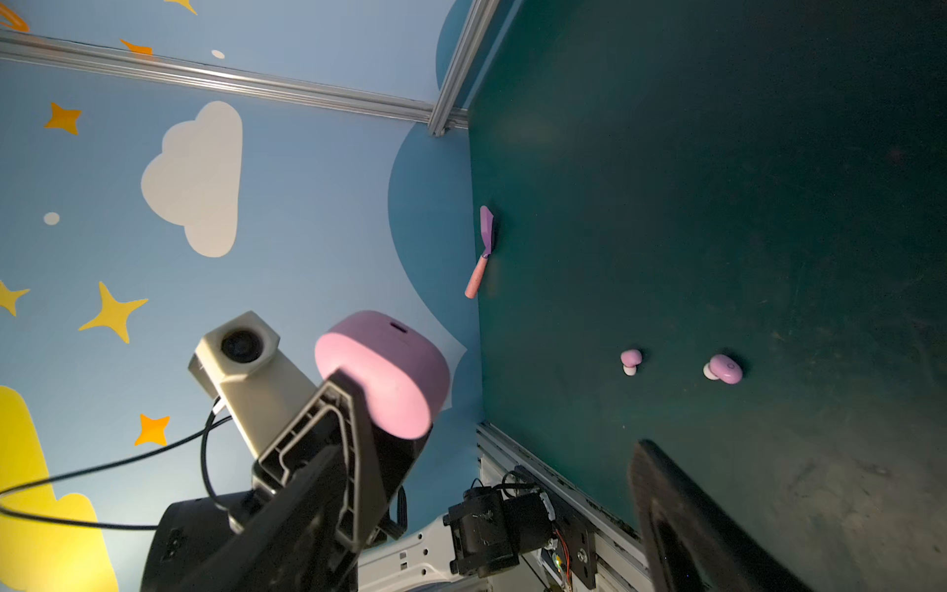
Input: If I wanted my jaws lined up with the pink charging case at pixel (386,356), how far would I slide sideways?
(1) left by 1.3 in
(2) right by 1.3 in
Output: 1
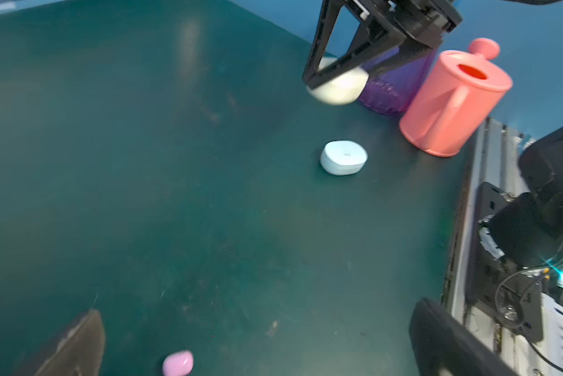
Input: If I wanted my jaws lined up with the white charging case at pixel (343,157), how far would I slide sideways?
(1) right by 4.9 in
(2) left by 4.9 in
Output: 1
